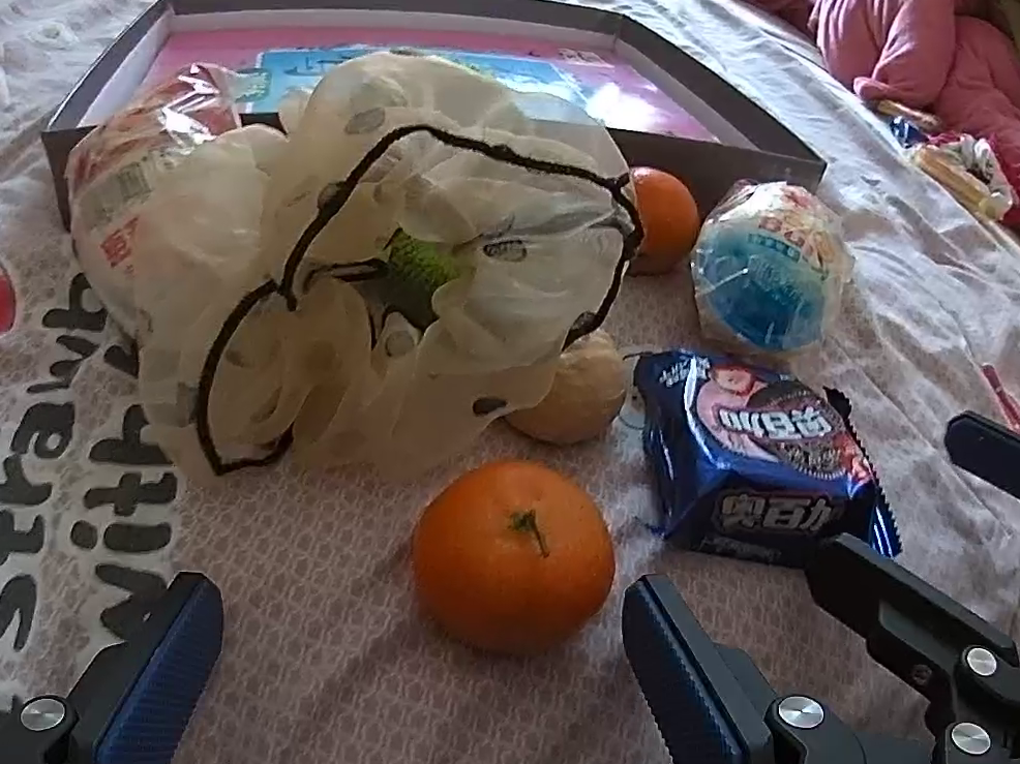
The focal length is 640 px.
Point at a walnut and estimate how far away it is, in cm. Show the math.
Location: (569, 393)
Opposite edges: (543, 441), (620, 350)
Size in the image = sqrt((620 - 543)^2 + (441 - 350)^2) = 119 px
Real size ≈ 3.1 cm
Distance = focal length * real size / size in the image = 640 * 3.1 / 119 = 16.7 cm
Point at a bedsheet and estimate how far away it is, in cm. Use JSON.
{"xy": [336, 739], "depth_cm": 10.8}
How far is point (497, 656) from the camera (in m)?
0.120
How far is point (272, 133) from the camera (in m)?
0.116
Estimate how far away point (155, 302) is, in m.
0.114
